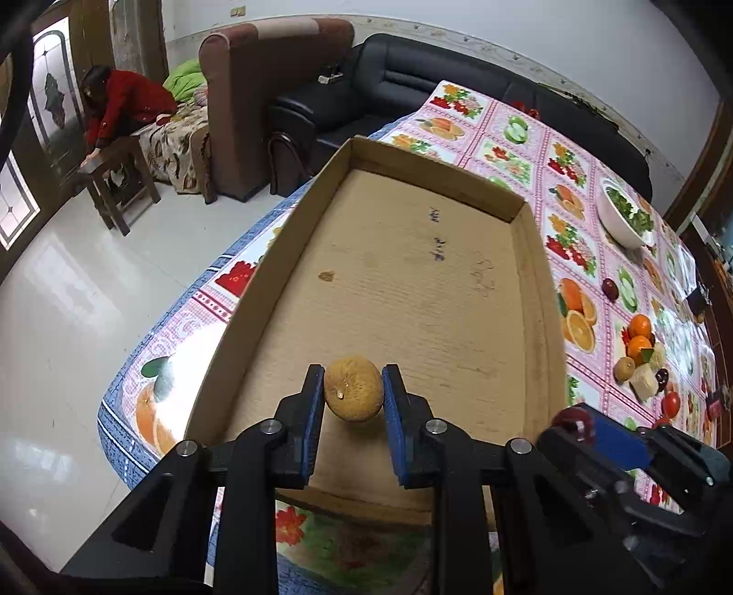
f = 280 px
the depth at the apple at (572, 420)?
=> 94 mm
Has the rough yellow-brown round fruit at (353, 388) got more than 59 mm of space between it and the camera? (Y/N)
=> Y
Estimate the camera's range to the shallow cardboard tray at (538, 274).
=> 213 mm
What distance separates the spot at (170, 242) from the shallow cardboard tray at (538, 274)?
=> 1531 mm
I want to know how far the apple at (572, 420) is from the spot at (281, 386).
=> 161 mm
Compared with the spot at (113, 256), is the spot at (328, 427) farther from the camera? (Y/N)
=> N
Which is closer to the camera if you compare the spot at (418, 143) and the spot at (285, 83)?
=> the spot at (418, 143)
The rough yellow-brown round fruit at (353, 388) is how far from the spot at (113, 256)?
=> 1727 mm
